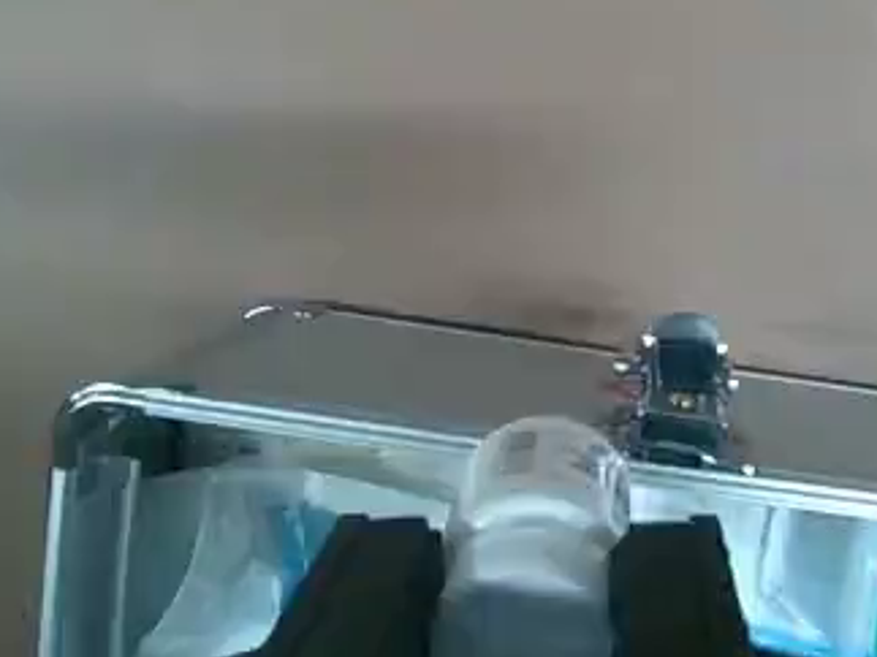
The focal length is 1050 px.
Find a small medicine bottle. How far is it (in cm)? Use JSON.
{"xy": [533, 560], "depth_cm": 12.9}
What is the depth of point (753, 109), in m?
0.320
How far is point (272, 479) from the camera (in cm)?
24.5
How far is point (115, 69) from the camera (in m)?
0.327
